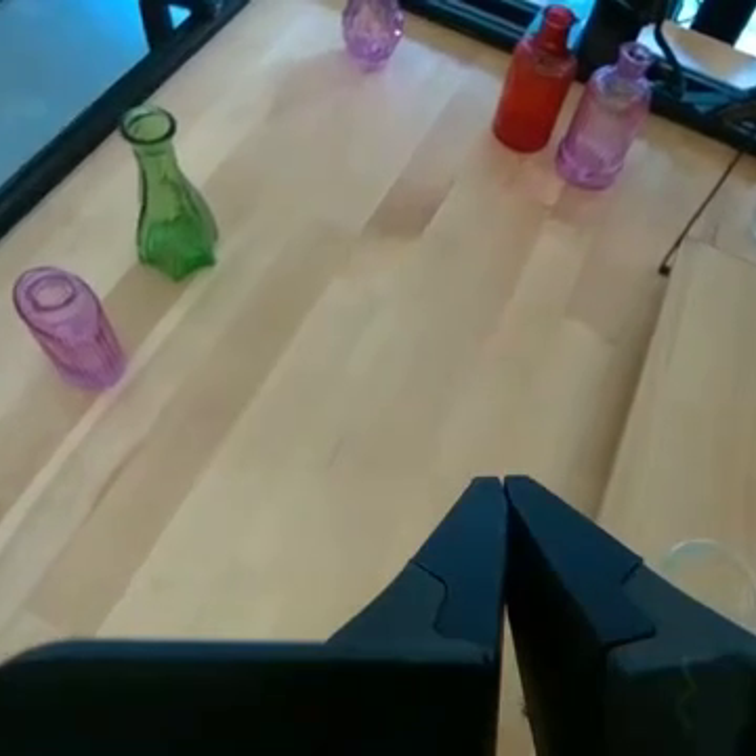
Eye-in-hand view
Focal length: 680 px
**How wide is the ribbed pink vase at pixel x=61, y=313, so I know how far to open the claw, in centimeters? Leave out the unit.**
4.5

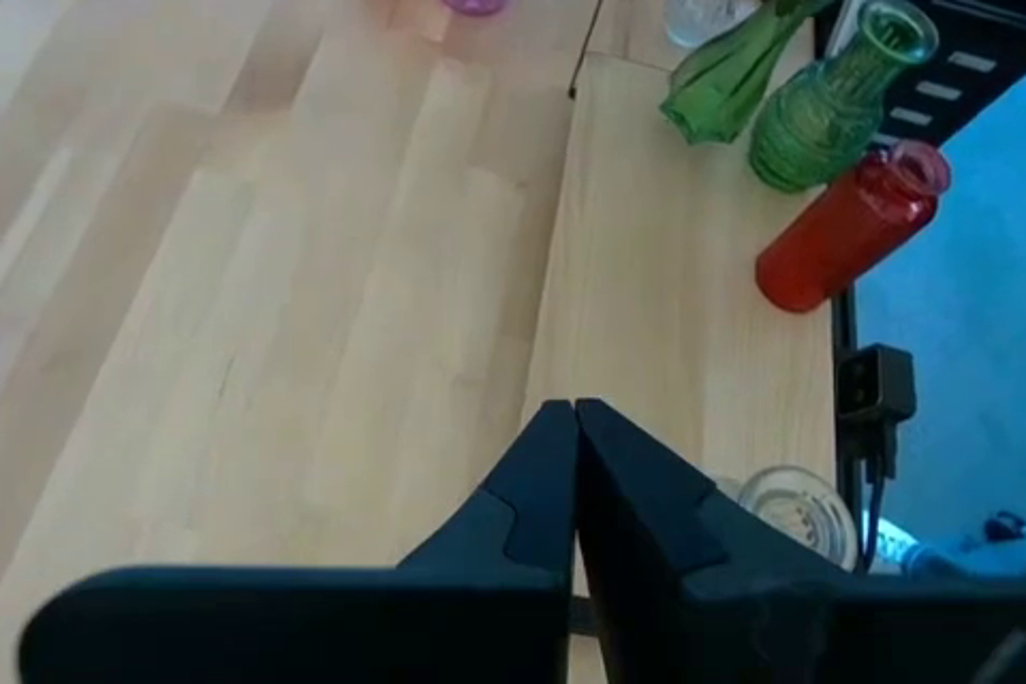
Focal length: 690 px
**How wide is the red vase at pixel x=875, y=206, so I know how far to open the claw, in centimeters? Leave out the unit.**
5.0

